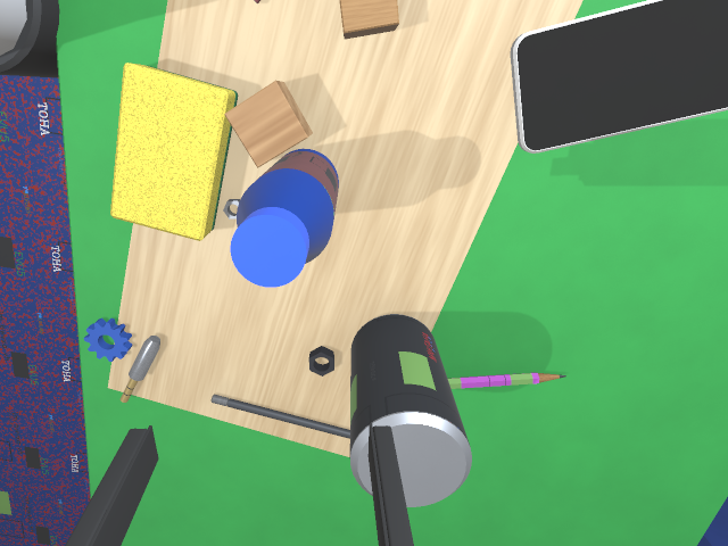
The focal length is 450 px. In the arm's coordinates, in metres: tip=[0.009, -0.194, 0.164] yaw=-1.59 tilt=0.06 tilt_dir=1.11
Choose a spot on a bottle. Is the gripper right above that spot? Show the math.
Bottle: at (276, 226)
Going straight down, the gripper lands at: (310, 255)
Gap right in the image ≈ -0.010 m
Gap up in the image ≈ 0.022 m
Image right, in the arm's axes = (cos(yaw), sin(yaw)) = (cos(-1.59), sin(-1.59)) = (-0.019, -1.000)
Image up, in the arm's axes = (-sin(yaw), cos(yaw)) = (1.000, -0.019)
Move = gap right × image right + gap up × image up = -0.010 × (-0.019, -1.000) + 0.022 × (1.000, -0.019) = (0.022, 0.010) m
New position = tip + move = (0.009, -0.194) + (0.022, 0.010) = (0.031, -0.184) m
Distance to move = √(0.022² + 0.010²) = 0.024 m
Lined up (within 0.02 m)? 0.024 ≥ 0.02, so no
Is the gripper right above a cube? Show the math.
Cube: at (269, 123)
Going straight down, the gripper lands at: (310, 255)
Gap right in the image ≈ -0.031 m
Gap up in the image ≈ 0.052 m
Image right, in the arm's axes = (cos(yaw), sin(yaw)) = (cos(-1.59), sin(-1.59)) = (-0.019, -1.000)
Image up, in the arm's axes = (-sin(yaw), cos(yaw)) = (1.000, -0.019)
Move = gap right × image right + gap up × image up = -0.031 × (-0.019, -1.000) + 0.052 × (1.000, -0.019) = (0.053, 0.030) m
New position = tip + move = (0.009, -0.194) + (0.053, 0.030) = (0.062, -0.164) m
Distance to move = √(0.053² + 0.030²) = 0.061 m
Lined up (within 0.02 m)? 0.061 ≥ 0.02, so no
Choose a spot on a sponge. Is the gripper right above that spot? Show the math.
Sponge: at (171, 151)
Going straight down, the gripper lands at: (310, 255)
Gap right in the image ≈ -0.095 m
Gap up in the image ≈ 0.036 m
Image right, in the arm's axes = (cos(yaw), sin(yaw)) = (cos(-1.59), sin(-1.59)) = (-0.019, -1.000)
Image up, in the arm's axes = (-sin(yaw), cos(yaw)) = (1.000, -0.019)
Move = gap right × image right + gap up × image up = -0.095 × (-0.019, -1.000) + 0.036 × (1.000, -0.019) = (0.038, 0.094) m
New position = tip + move = (0.009, -0.194) + (0.038, 0.094) = (0.047, -0.100) m
Distance to move = √(0.038² + 0.094²) = 0.101 m
Lined up (within 0.02 m)? 0.101 ≥ 0.02, so no
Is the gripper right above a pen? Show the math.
Pen: at (281, 415)
Going straight down, the gripper lands at: (310, 255)
Gap right in the image ≈ -0.039 m
Gap up in the image ≈ -0.182 m
Image right, in the arm's axes = (cos(yaw), sin(yaw)) = (cos(-1.59), sin(-1.59)) = (-0.019, -1.000)
Image up, in the arm's axes = (-sin(yaw), cos(yaw)) = (1.000, -0.019)
Move = gap right × image right + gap up × image up = -0.039 × (-0.019, -1.000) + (-0.182) × (1.000, -0.019) = (-0.181, 0.042) m
New position = tip + move = (0.009, -0.194) + (-0.181, 0.042) = (-0.172, -0.152) m
Distance to move = √((-0.181)² + 0.042²) = 0.186 m
Lined up (within 0.02 m)? 0.186 ≥ 0.02, so no
